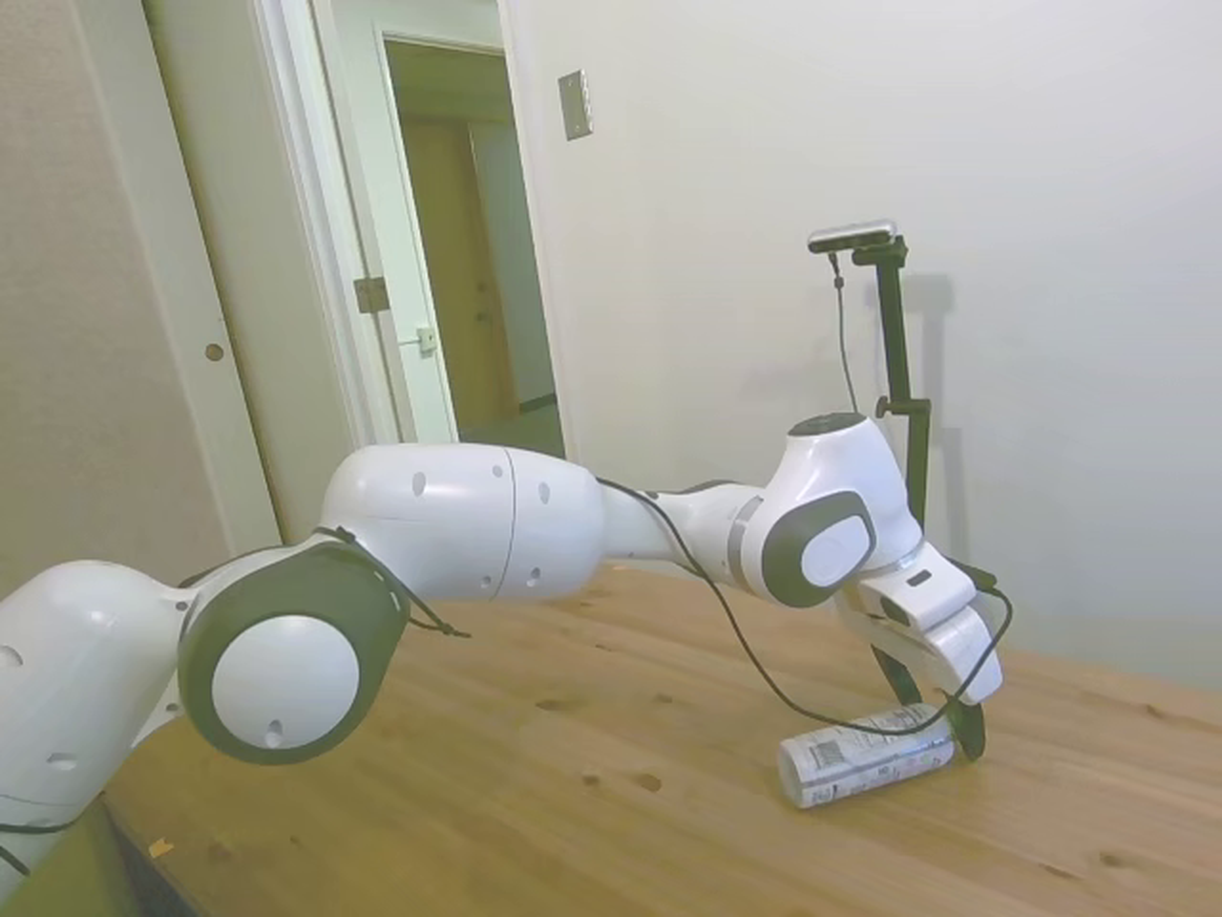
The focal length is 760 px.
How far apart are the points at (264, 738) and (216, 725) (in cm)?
2.3
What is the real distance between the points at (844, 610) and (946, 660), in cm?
17.1
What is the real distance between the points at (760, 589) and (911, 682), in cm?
27.5
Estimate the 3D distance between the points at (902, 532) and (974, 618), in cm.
8.8
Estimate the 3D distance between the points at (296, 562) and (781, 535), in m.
0.350
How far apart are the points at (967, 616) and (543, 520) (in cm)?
37.3
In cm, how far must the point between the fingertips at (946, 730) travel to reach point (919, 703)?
4.1
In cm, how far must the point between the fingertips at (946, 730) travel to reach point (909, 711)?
4.1
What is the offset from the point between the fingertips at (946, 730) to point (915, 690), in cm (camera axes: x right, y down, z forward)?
-1.7, -2.9, 3.3
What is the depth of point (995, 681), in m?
0.617
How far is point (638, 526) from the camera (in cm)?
65.2
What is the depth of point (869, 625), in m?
0.738
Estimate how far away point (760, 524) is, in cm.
60.4
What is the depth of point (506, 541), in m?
0.476
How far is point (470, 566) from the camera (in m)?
0.472
